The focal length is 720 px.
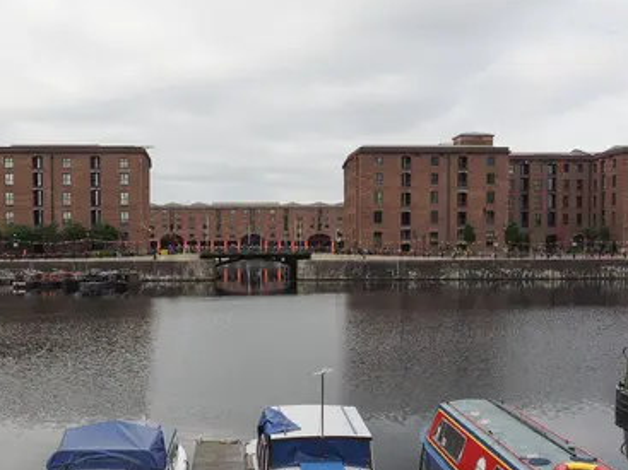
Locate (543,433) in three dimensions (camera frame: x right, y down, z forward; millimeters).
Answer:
(6642, 5824, 21367)

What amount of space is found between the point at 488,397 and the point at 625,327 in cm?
3250

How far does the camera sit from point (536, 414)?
32986 millimetres

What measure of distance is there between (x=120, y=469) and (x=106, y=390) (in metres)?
19.8

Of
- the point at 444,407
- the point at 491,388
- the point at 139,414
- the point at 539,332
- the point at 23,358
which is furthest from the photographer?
the point at 539,332

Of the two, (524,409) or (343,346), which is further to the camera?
(343,346)

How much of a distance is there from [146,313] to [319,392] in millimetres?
41004

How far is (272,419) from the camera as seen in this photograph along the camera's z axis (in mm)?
20295

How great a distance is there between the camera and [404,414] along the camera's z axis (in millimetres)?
32148

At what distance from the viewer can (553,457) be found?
1904 cm

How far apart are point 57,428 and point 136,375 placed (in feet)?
36.5

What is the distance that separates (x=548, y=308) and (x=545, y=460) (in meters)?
63.3

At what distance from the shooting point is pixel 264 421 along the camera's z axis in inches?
814

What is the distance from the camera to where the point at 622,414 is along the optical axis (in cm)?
3433

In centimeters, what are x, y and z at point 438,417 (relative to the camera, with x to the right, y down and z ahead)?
(419, 622, 2444)

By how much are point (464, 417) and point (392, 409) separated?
407 inches

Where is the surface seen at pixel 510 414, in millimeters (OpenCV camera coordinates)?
(6344, 5872, 23726)

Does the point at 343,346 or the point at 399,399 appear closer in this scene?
the point at 399,399

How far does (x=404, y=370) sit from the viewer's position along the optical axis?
42.1 metres

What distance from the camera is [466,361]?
45129 millimetres

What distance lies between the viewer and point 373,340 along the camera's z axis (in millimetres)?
53644

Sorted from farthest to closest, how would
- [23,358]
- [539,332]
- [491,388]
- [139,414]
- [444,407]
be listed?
[539,332] → [23,358] → [491,388] → [139,414] → [444,407]

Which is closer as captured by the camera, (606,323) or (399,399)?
(399,399)
